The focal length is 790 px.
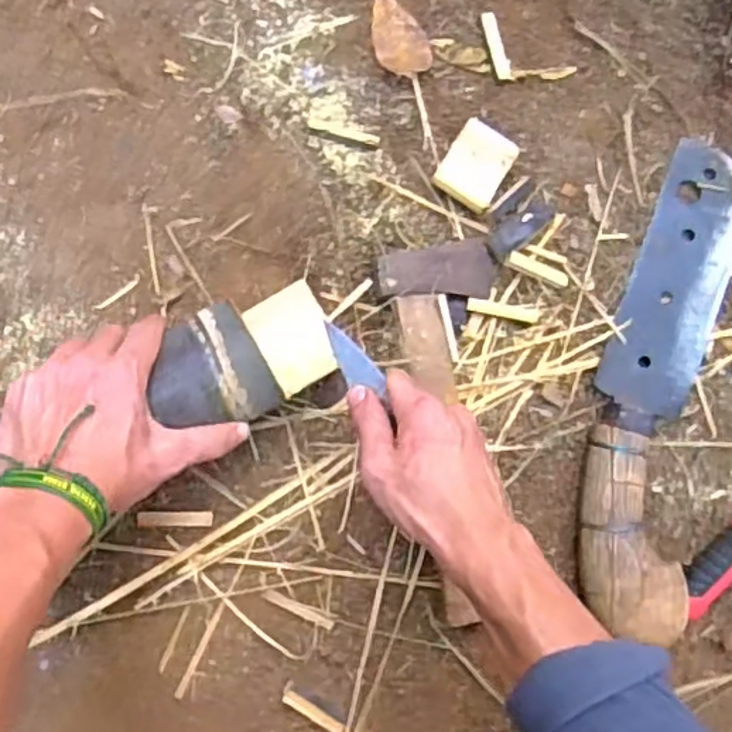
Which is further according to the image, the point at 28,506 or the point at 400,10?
the point at 400,10

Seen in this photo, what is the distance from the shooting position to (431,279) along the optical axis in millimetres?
576

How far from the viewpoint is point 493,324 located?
59.9 centimetres

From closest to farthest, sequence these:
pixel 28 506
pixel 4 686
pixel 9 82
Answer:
1. pixel 4 686
2. pixel 28 506
3. pixel 9 82

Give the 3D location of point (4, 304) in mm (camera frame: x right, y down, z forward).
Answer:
(-255, -44, 555)

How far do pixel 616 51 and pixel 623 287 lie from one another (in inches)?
7.40

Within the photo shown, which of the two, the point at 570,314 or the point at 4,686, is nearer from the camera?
the point at 4,686

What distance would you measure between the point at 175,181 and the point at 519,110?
267 millimetres

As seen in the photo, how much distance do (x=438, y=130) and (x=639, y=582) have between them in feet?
1.185

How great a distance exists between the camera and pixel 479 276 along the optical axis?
597 millimetres

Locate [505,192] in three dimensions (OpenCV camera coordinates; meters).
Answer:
(0.107, -0.133, 0.603)

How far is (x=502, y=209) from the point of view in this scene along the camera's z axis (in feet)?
1.949

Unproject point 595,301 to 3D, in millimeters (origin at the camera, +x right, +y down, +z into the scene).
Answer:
(175, -49, 602)

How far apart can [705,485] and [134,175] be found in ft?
1.592

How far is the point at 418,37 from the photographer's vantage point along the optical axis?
0.598 meters

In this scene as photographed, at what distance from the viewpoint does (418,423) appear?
48.3 cm

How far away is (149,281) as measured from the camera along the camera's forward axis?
56.6 cm

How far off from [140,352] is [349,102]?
0.250 metres

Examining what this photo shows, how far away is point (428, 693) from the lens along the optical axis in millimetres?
593

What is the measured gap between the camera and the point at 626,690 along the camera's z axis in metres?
0.391

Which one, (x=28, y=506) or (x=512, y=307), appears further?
(x=512, y=307)

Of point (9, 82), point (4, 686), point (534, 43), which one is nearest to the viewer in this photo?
point (4, 686)

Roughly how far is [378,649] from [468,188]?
0.345 metres
